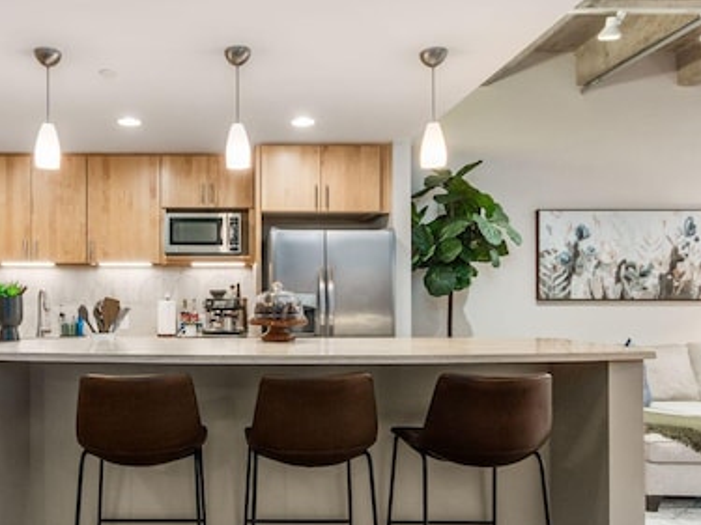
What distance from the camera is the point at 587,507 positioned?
7.78 feet

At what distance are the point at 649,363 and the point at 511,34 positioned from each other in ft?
10.7

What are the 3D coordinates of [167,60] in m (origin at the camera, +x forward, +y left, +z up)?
(2.79, 0.89, 0.97)

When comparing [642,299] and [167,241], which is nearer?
[167,241]

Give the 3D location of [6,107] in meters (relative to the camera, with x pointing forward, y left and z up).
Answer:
(3.31, 2.06, 0.94)

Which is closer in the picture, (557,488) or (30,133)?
(557,488)

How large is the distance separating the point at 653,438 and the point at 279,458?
2.67m

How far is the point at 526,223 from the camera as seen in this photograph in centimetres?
537

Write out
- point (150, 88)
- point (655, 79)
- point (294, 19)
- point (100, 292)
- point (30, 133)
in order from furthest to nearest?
point (655, 79), point (100, 292), point (30, 133), point (150, 88), point (294, 19)

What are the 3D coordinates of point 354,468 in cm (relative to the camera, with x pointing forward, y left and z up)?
(247, -1, -86)

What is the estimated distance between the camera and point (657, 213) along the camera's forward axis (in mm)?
5496

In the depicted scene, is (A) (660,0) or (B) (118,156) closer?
(A) (660,0)

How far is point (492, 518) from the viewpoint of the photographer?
8.28ft

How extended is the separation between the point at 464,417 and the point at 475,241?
9.21 feet

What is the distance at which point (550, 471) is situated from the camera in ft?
8.57

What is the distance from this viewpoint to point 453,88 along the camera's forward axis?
3418 millimetres

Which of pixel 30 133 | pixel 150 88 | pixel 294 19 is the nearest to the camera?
pixel 294 19

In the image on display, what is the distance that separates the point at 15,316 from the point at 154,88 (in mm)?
1448

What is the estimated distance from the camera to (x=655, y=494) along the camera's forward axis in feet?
12.1

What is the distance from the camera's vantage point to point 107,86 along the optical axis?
309 cm

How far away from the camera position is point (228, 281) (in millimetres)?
4837

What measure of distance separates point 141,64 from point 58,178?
201cm

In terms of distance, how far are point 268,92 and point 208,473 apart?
2061 millimetres
